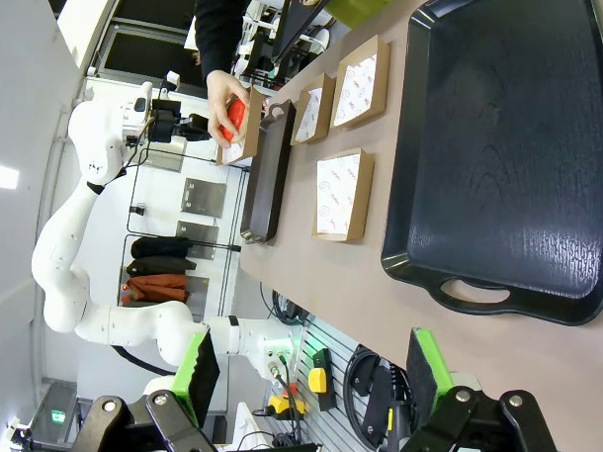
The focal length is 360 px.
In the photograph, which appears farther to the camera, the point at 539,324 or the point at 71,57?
the point at 71,57

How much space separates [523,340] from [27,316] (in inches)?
156.63

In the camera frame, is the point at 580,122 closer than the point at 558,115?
Yes

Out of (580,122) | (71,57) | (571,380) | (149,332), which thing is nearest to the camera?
(571,380)

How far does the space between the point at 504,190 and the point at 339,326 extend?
345 millimetres

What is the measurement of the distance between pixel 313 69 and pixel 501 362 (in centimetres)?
79.2

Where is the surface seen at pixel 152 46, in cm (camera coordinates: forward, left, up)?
(365.5, 176.5, 214.2)

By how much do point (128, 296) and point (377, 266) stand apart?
387.0cm

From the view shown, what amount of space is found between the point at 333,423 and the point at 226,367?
391.6 centimetres

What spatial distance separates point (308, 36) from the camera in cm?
306.2

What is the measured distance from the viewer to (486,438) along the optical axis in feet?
0.267

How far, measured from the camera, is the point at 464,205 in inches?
14.11

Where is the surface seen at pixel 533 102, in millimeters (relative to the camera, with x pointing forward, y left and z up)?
(286, -226, 123)

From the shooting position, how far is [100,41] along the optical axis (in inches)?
131.56

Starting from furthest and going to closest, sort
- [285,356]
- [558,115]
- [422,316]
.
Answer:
[285,356], [422,316], [558,115]

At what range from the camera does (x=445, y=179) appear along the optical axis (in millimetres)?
389

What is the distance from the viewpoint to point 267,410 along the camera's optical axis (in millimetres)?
896

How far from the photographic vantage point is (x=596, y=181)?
0.220m

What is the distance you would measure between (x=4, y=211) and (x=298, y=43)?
286.4 centimetres

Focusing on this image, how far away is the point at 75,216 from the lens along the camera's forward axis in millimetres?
684

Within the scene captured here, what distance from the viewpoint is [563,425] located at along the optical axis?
204 mm

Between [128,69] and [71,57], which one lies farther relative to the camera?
[128,69]

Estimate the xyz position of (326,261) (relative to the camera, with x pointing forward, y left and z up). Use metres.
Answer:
(0.636, -0.045, -0.063)
